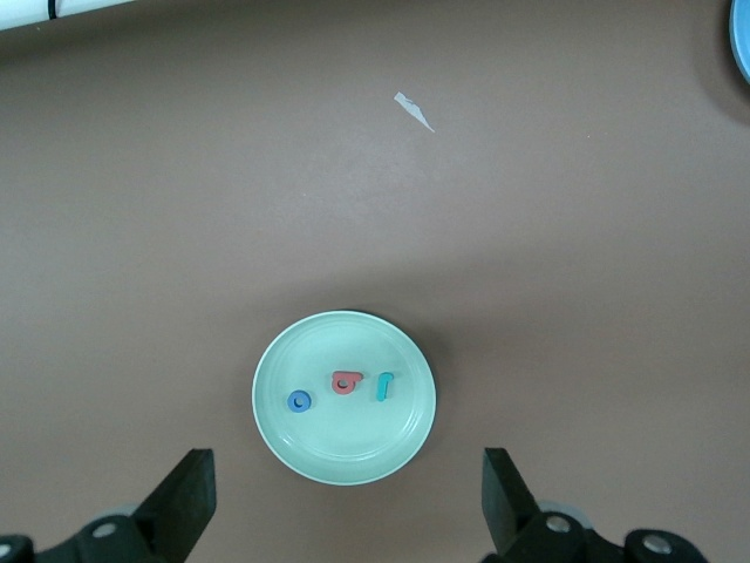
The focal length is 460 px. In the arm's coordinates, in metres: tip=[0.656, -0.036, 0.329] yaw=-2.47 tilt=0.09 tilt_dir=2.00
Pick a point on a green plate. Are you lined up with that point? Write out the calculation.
Green plate: at (353, 439)
Going straight down, the gripper lands at: (375, 290)
Error right in the picture: about -0.030 m
Error up in the picture: about -0.171 m
Picture right, in the arm's axes = (cos(yaw), sin(yaw)) = (cos(-2.47), sin(-2.47)) = (-0.783, -0.622)
Picture up, in the arm's axes = (-sin(yaw), cos(yaw)) = (0.622, -0.783)
Move = error right * picture right + error up * picture up = -0.030 * (-0.783, -0.622) + (-0.171) * (0.622, -0.783) = (-0.083, 0.153) m
New position = tip + move = (0.656, -0.036) + (-0.083, 0.153) = (0.573, 0.117) m
Distance to move = sqrt((-0.083)^2 + 0.153^2) = 0.174 m
Lined up (within 0.02 m)? 0.174 >= 0.02, so no
